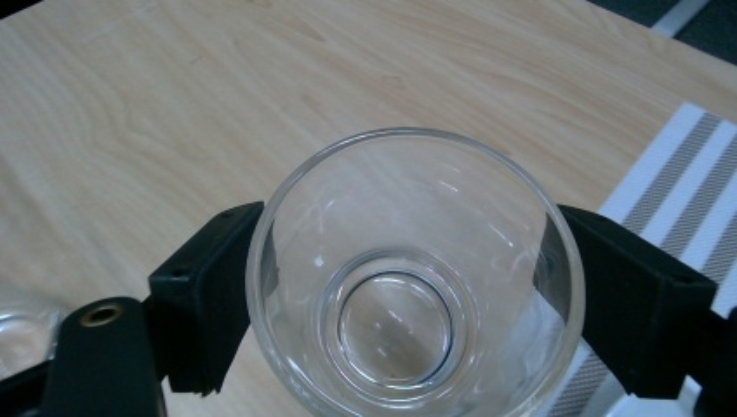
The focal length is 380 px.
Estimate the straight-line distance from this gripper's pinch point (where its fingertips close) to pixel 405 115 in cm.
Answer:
17.7

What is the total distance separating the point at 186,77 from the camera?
0.972ft

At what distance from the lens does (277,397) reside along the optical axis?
183 mm

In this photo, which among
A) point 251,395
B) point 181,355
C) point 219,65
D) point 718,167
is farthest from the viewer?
point 219,65

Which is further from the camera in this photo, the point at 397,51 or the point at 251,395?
the point at 397,51

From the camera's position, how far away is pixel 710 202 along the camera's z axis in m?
0.23

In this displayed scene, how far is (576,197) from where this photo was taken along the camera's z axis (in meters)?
0.24

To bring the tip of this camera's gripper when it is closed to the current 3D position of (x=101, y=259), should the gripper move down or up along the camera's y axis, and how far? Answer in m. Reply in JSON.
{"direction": "down", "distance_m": 0.024}

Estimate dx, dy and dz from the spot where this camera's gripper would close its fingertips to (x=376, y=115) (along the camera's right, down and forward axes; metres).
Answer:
(-0.003, -0.073, 0.159)

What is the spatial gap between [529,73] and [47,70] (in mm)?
386

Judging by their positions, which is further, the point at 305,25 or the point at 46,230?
the point at 305,25

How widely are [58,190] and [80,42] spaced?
0.16 meters

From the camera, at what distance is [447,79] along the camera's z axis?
0.949 ft

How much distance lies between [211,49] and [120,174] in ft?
0.43

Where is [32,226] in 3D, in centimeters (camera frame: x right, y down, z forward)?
(-20.9, 1.2, 23.3)

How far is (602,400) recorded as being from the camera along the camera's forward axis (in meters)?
0.18

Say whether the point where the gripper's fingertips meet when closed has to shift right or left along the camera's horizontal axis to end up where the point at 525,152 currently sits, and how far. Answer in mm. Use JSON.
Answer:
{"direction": "right", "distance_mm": 97}

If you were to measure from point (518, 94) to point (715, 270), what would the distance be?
161 mm

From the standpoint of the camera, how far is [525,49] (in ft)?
1.00

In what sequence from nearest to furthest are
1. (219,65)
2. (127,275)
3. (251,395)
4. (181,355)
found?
1. (181,355)
2. (251,395)
3. (127,275)
4. (219,65)

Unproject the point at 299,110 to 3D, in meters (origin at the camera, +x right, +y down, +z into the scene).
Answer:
(-0.050, -0.072, 0.276)

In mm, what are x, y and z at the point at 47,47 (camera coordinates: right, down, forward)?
(-272, -136, 319)

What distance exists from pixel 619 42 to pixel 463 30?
12.7cm

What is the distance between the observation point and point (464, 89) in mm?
283

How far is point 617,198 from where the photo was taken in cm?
23.4

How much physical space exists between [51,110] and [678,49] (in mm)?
492

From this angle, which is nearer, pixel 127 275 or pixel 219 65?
pixel 127 275
